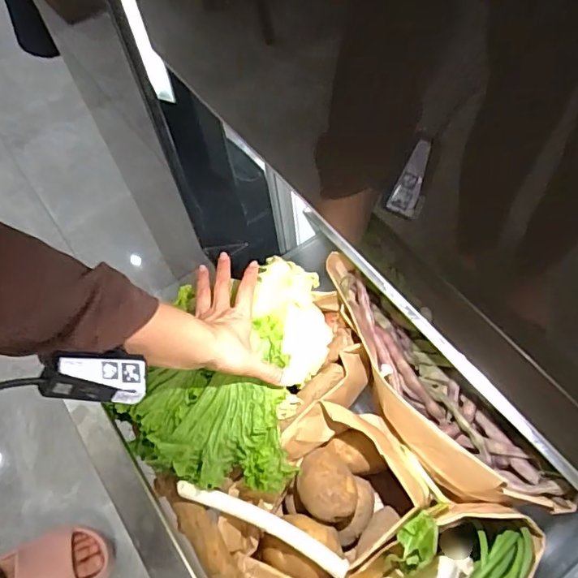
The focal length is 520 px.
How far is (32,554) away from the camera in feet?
2.936

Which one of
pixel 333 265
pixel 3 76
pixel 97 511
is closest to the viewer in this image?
pixel 333 265

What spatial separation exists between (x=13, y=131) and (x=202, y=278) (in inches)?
54.17

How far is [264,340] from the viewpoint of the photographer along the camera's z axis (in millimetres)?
544

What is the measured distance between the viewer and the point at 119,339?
382 millimetres

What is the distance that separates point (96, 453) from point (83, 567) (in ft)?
1.779

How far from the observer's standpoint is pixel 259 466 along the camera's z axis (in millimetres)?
527

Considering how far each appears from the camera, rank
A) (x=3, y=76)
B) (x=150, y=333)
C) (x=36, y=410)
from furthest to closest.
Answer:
(x=3, y=76) → (x=36, y=410) → (x=150, y=333)

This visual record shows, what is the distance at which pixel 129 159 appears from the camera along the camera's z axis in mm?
1434

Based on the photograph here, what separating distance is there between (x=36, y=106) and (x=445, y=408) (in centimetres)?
167.5

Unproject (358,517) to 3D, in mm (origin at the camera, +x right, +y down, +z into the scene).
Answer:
(77, 252, 575)

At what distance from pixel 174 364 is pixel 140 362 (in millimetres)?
59

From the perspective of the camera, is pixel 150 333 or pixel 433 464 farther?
pixel 433 464

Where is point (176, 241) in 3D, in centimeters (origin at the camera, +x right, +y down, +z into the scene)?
(-29.6, -12.5, 137.6)

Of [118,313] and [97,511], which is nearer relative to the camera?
[118,313]

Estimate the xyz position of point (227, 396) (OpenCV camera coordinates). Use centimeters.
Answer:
(-6.2, 10.8, 52.4)

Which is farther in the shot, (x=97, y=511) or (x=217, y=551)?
(x=97, y=511)

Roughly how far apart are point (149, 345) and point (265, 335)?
148 millimetres

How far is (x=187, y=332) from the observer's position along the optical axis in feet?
1.431

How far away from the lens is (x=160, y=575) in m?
0.437

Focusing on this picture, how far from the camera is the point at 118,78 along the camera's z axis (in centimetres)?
153.6

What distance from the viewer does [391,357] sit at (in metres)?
0.618

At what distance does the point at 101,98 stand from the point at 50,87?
0.917ft
